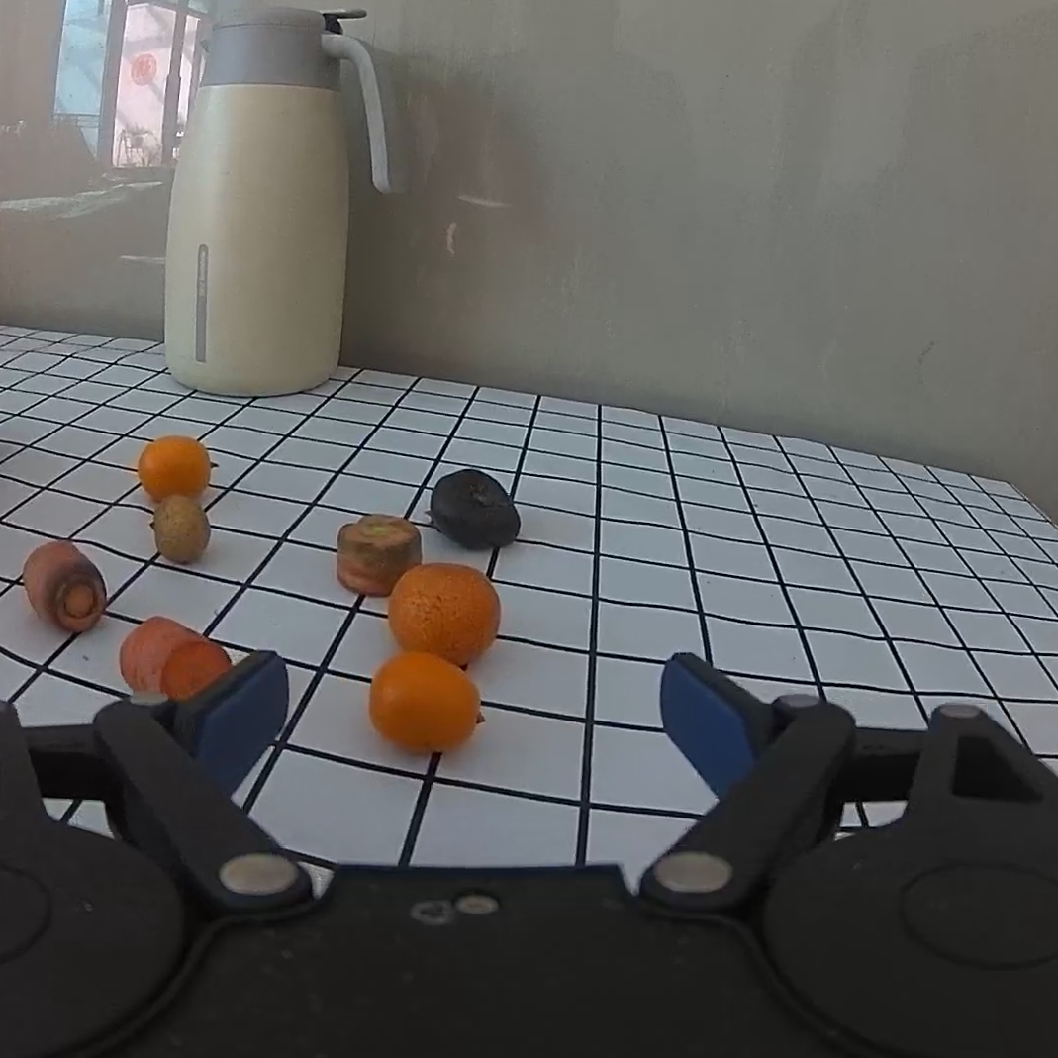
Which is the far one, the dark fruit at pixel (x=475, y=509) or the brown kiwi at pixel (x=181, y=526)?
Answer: the dark fruit
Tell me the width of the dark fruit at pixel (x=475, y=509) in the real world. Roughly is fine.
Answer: approximately 4 cm
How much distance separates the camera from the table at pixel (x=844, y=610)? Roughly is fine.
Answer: approximately 33 cm
